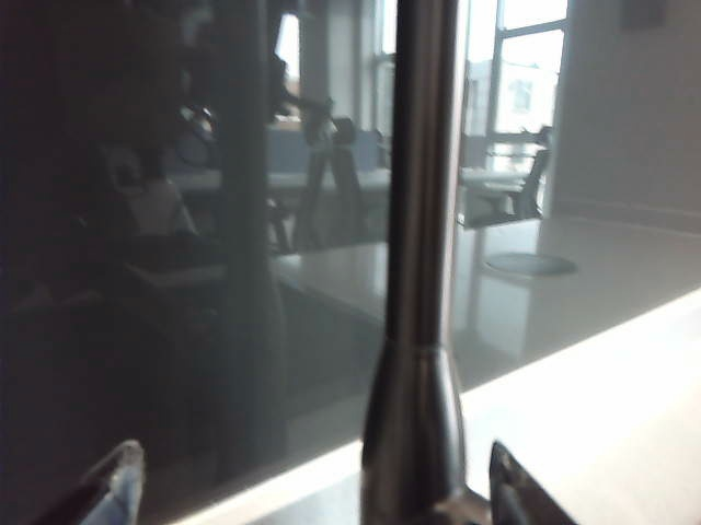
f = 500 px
[request] Along the viewing direction, how far away is the surface at <341, 489> (meters)?
[reply] 0.246 m
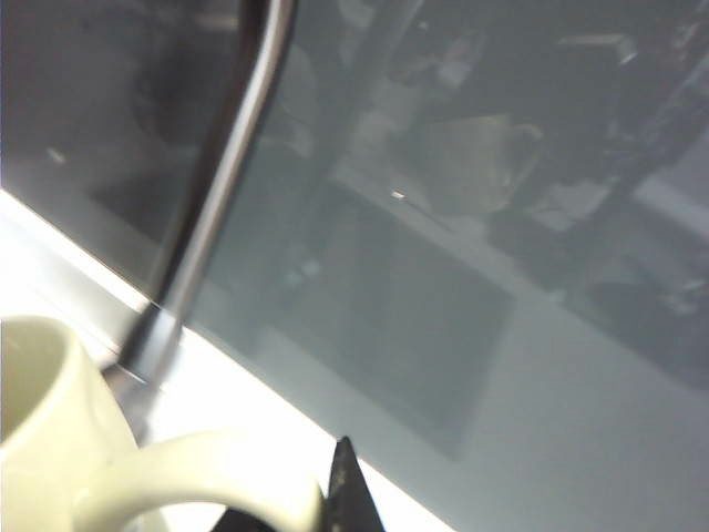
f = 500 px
[request] Along the viewing direction, how far away is the surface at <410, 112> (meters)?
[reply] 0.281 m
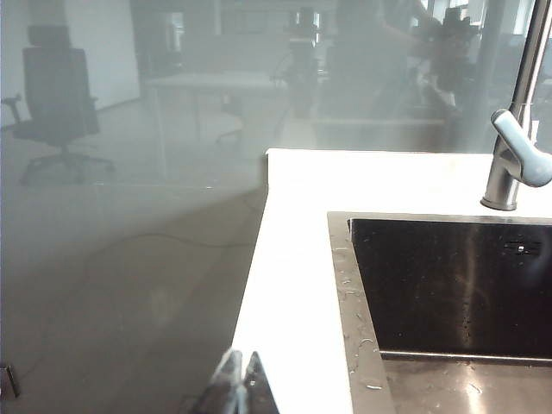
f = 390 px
[request] Along the viewing direction, how far away is the surface at <432, 196> (meters)?
[reply] 0.583 m
